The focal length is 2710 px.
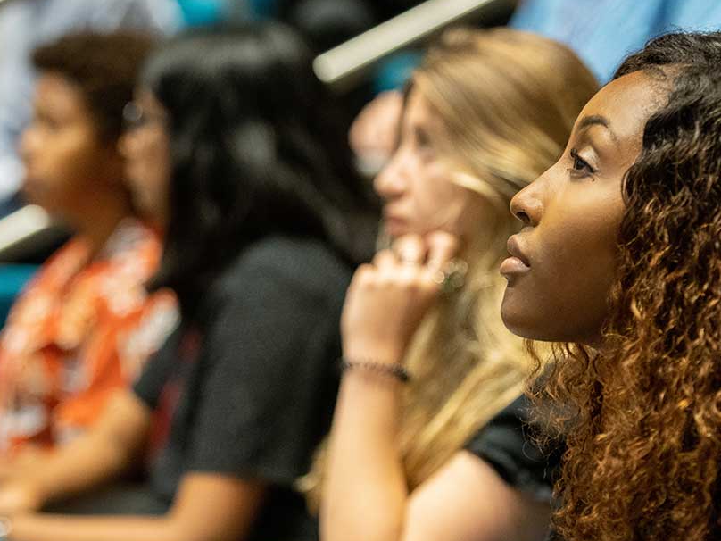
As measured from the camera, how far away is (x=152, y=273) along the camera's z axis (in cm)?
393

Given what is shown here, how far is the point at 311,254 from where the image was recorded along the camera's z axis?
3637 millimetres

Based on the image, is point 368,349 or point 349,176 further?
point 349,176

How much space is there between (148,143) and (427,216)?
1118 mm

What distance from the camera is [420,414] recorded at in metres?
2.72

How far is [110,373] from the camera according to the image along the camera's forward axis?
13.6 ft

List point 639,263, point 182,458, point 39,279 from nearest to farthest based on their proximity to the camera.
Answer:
point 639,263
point 182,458
point 39,279

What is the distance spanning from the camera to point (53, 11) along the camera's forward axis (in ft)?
19.9

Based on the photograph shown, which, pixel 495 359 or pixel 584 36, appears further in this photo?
pixel 584 36

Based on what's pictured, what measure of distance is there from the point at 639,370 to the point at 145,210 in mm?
2888

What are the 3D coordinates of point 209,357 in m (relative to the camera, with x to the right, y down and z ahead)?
(-0.19, 0.11, 3.49)

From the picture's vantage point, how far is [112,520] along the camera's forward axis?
359cm

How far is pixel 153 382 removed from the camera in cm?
386

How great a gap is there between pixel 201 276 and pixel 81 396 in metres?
0.58

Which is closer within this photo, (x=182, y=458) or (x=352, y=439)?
(x=352, y=439)

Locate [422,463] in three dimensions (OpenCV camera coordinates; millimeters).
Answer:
(61, 190, 2661)

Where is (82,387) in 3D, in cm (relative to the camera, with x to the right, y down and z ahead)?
(-43, 18, 419)

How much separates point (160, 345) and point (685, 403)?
2.42m

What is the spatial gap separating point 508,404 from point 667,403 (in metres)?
0.86

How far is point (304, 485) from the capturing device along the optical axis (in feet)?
10.5

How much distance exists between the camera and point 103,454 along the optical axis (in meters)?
3.86

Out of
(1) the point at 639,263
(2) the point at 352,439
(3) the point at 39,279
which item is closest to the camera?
(1) the point at 639,263

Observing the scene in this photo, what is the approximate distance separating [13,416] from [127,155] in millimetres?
451
